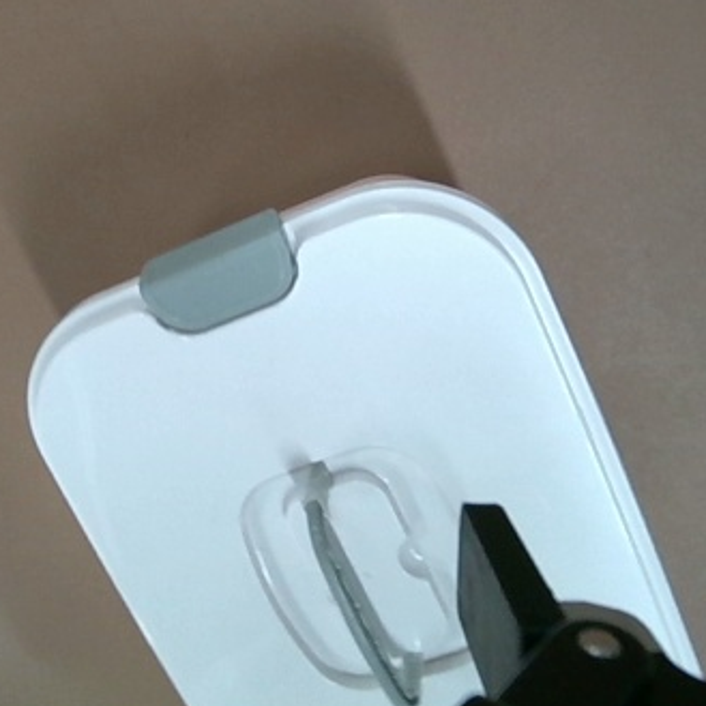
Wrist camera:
The grey clip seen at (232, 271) should sit in the middle of the final image. Adding canvas is not allowed, only trimming: which side, left or right? Format: JSON
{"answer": "right"}

If the image is read out row by row starting from the top, is the grey clip reached before the lid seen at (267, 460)? Format: JSON
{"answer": "yes"}

If the items were numbered upward starting from the bottom of the picture, which of the grey clip or the lid gets the larger number? Format: JSON
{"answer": "the grey clip"}

